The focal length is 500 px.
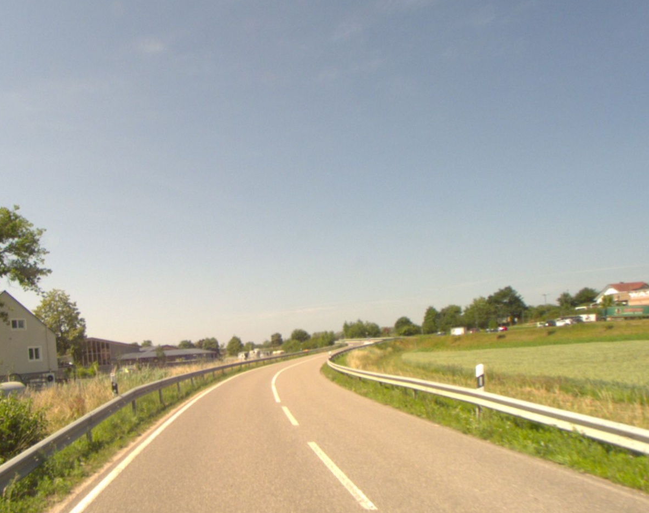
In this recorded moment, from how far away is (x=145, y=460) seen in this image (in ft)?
23.5

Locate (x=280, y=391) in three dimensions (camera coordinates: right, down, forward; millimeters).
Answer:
(-1863, 5677, 20853)

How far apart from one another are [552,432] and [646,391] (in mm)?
11981

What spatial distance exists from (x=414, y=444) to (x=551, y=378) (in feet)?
54.1

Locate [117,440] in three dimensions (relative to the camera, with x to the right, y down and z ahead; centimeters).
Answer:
(-425, 373, 926)

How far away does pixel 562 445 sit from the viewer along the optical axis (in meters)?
8.25

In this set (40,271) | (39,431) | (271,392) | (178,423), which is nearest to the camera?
(39,431)

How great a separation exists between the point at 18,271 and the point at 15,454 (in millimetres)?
33443

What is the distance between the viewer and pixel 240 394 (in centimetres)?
1956

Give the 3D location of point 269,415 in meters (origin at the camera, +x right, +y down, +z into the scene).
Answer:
(-1.46, 4.24, 13.05)

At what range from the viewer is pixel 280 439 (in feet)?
30.6

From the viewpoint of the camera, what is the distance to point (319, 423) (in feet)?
38.3

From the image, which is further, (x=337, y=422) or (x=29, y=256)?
(x=29, y=256)

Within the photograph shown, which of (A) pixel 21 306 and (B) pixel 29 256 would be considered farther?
(A) pixel 21 306

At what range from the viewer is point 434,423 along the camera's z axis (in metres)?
11.5

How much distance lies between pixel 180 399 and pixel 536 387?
15097 millimetres

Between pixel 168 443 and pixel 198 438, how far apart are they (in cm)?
65

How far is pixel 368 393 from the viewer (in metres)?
18.4

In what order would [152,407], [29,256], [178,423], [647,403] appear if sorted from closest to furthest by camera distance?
1. [178,423]
2. [152,407]
3. [647,403]
4. [29,256]

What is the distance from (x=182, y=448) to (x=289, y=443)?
6.62 feet

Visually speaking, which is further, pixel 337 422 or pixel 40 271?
pixel 40 271

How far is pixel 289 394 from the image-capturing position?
774 inches

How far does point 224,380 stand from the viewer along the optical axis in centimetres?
2941
